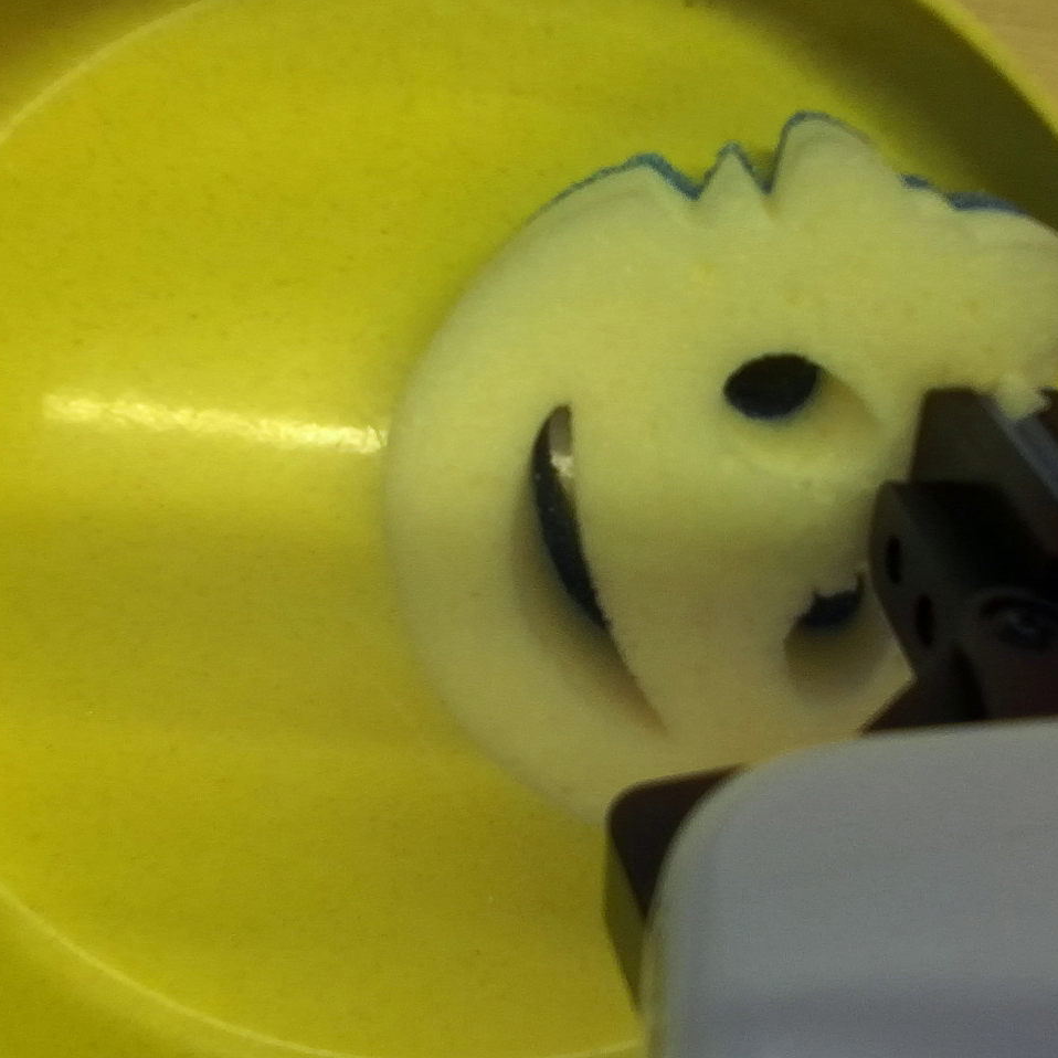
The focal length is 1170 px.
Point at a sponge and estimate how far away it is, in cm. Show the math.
Location: (634, 353)
Edge pixels: (523, 777), (862, 137)
Apparent size = √((862 - 523)² + (777 - 137)²) = 724 px
True size ≈ 10.4 cm
Distance = focal length · true size / apparent size = 1170 · 10.4 / 724 = 16.8 cm
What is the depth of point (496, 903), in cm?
23.6
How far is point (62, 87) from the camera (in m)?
0.18
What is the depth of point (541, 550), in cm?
17.6
